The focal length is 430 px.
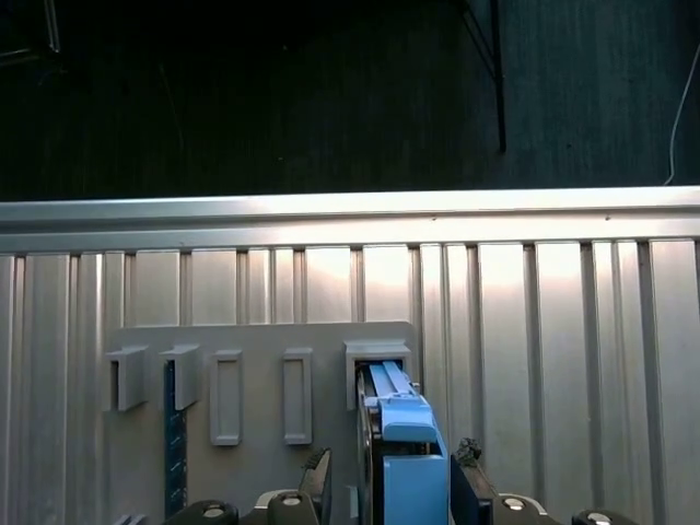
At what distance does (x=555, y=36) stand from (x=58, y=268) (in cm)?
124.1

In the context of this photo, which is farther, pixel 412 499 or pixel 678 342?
pixel 678 342

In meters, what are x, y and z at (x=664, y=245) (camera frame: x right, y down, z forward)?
(0.218, -0.015, 0.297)

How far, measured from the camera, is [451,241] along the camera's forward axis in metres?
0.299

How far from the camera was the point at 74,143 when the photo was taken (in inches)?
43.94

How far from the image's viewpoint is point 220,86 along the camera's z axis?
1110mm

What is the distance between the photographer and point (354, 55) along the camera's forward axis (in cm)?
110.6

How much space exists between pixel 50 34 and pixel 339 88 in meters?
0.752

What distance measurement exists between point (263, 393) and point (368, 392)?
105 millimetres

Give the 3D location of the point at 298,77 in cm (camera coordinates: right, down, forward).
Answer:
(-13.4, -48.8, 110.6)

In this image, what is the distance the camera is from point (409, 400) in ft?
0.526

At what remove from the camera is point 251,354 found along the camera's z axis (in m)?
0.286

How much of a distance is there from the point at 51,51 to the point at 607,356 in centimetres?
128.3

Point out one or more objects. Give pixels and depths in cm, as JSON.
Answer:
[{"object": "floor", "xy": [275, 98], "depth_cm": 110.3}]

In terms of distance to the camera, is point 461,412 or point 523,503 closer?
point 523,503

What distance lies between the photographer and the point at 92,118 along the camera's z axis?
1.118 m

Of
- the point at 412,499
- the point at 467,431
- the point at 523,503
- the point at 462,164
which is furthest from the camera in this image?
the point at 462,164

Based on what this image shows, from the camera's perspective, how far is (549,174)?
3.507 feet
